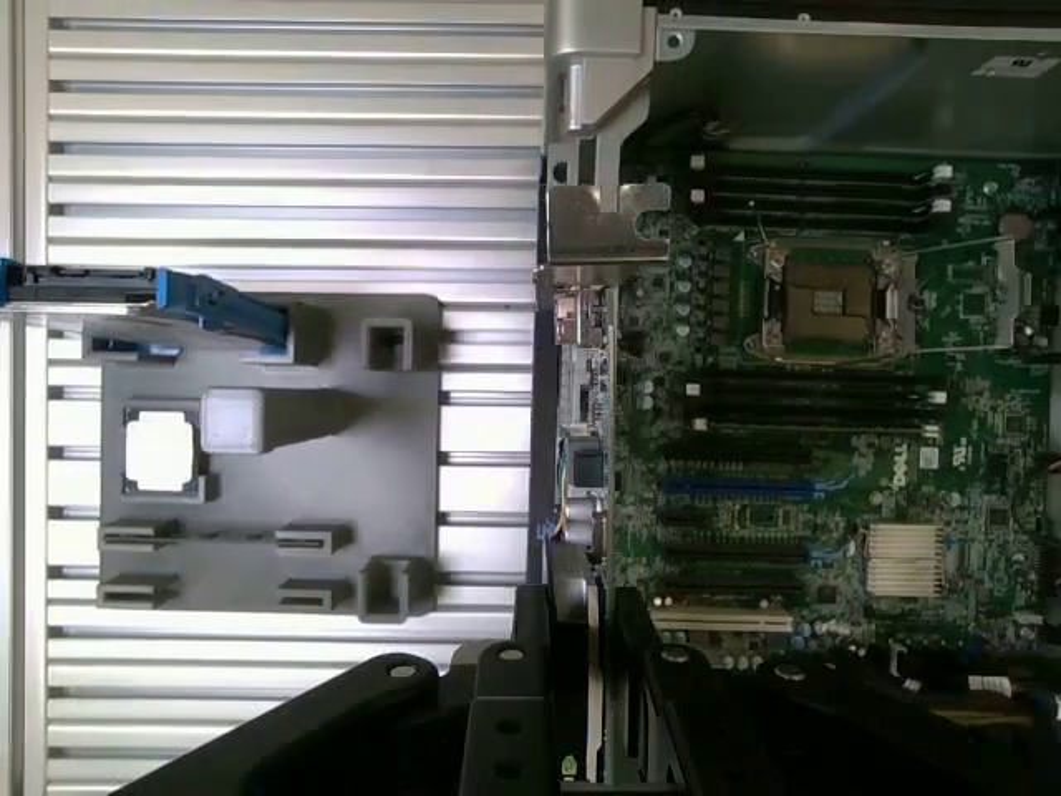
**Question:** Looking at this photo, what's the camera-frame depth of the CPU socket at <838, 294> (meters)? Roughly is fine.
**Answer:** 0.40

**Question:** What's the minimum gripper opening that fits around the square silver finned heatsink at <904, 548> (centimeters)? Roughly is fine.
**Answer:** 5

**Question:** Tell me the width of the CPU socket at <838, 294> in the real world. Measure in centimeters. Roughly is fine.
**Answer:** 8

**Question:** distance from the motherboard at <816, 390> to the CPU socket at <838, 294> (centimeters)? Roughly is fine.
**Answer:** 6

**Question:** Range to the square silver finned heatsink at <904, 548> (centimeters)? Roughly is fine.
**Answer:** 39

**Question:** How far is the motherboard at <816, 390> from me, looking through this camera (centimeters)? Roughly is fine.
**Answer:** 40

